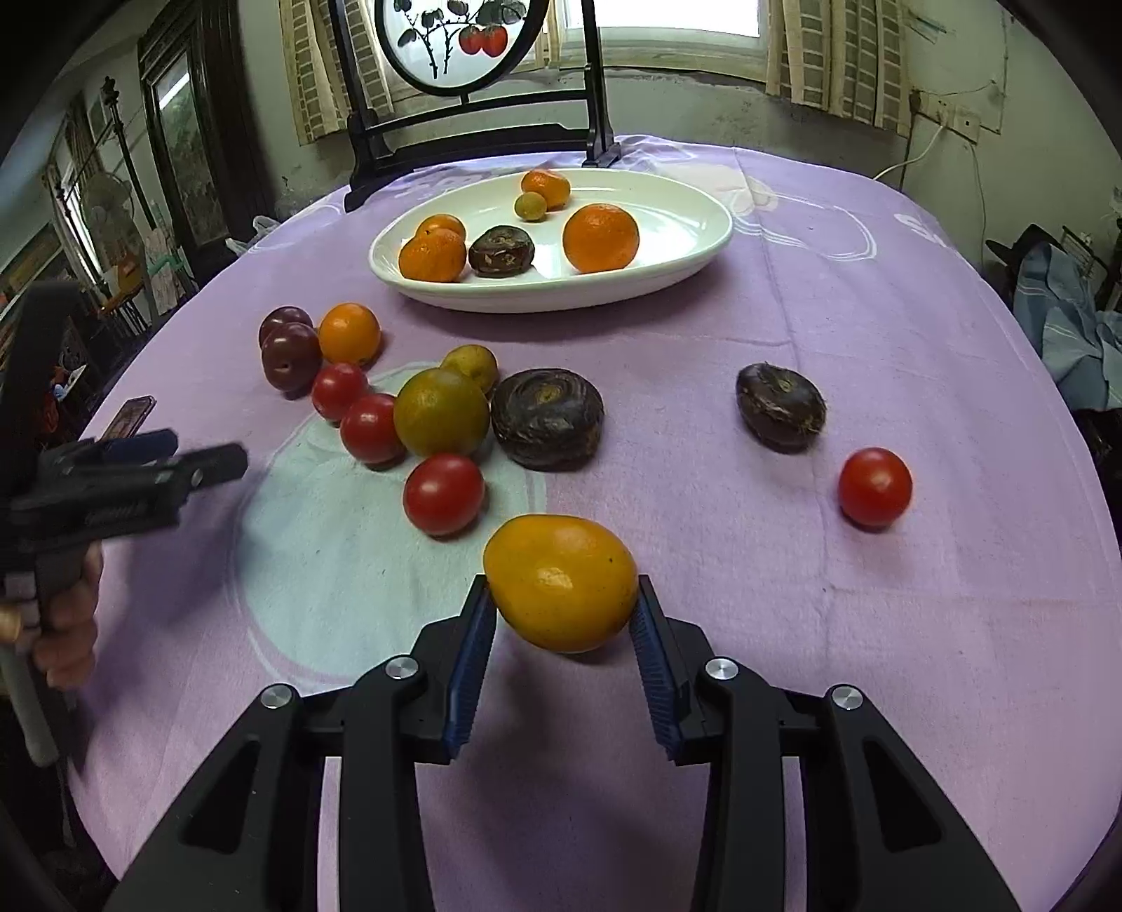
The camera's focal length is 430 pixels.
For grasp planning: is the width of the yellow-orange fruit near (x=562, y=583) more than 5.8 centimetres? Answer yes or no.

No

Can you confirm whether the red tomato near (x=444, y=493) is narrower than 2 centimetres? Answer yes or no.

No

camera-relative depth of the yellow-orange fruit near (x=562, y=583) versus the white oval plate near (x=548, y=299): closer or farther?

Closer

